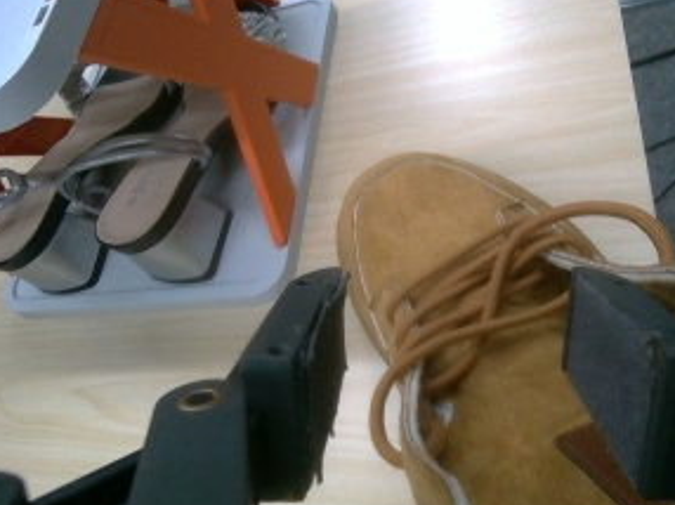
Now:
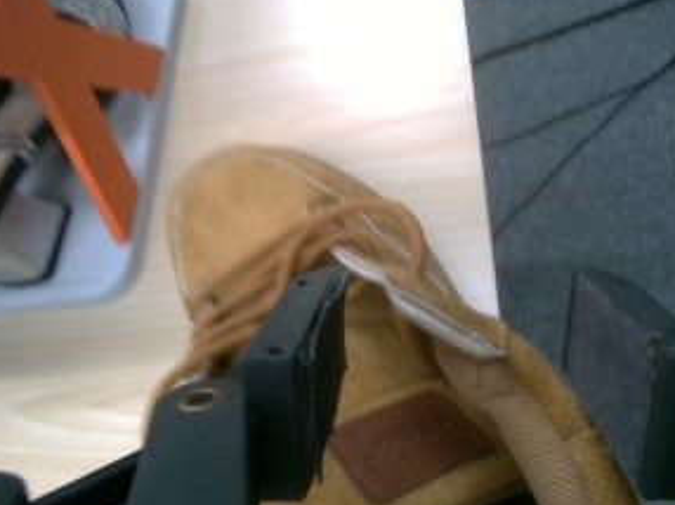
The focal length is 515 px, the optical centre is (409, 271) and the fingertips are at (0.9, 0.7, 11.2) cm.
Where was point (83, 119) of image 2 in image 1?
[259, 127]
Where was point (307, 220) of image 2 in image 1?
[505, 224]
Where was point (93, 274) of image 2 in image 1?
[252, 275]
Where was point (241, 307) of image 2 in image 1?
[441, 310]
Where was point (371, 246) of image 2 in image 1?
[588, 249]
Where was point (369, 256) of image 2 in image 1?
[590, 258]
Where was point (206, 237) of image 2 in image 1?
[389, 239]
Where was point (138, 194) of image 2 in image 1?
[295, 201]
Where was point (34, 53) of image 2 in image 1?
[230, 67]
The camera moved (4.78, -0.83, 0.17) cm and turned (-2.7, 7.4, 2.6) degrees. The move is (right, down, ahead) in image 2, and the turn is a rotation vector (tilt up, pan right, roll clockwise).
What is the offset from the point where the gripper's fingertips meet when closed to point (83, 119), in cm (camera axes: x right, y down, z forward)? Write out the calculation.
In image 1: (259, 127)
Lens distortion: small
Without the rotation = (259, 127) rotated by (2.7, -7.4, -2.6) degrees = (173, 102)
Shift in x = 173 - 83 = 90 px
Pixels from centre = 173 - 409 = -236 px
Depth = (focal length · move right - pixels from centre · move ahead) / shift = (515 · 4.78 - (-236) · 0.17) / 90 = (2461.7 - (-40.12)) / 90 = 2501.82 / 90 = 27.8 cm
Right of the camera ≈ -17.8 cm
Down from the camera ≈ -8.3 cm
From the fingertips = (right, down, depth) - fingertips = (-17.8, -8.3, 27.8) - (0.9, 0.7, 11.2) = (-18.7, -9.0, 16.6) cm
Would closing now pinch that exact spot? no
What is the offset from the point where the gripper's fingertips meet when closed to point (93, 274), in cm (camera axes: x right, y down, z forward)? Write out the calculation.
In image 1: (252, 275)
Lens distortion: small
Without the rotation = (252, 275) rotated by (2.7, -7.4, -2.6) degrees = (176, 259)
Shift in x = 176 - 93 = 83 px
Pixels from centre = 176 - 409 = -233 px
Depth = (focal length · move right - pixels from centre · move ahead) / shift = (515 · 4.78 - (-233) · 0.17) / 83 = (2461.7 - (-39.61)) / 83 = 2501.31 / 83 = 30.1 cm
Right of the camera ≈ -18.7 cm
Down from the camera ≈ 0.2 cm
From the fingertips = (right, down, depth) - fingertips = (-18.7, 0.2, 30.1) - (0.9, 0.7, 11.2) = (-19.6, -0.5, 18.9) cm
Would closing now pinch that exact spot? no
